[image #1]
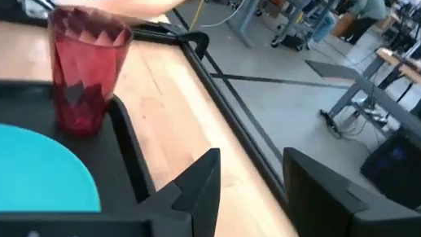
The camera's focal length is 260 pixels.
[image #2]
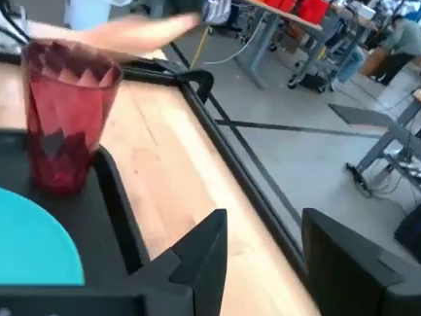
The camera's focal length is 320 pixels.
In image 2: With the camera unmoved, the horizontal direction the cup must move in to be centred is right.
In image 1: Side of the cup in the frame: left.
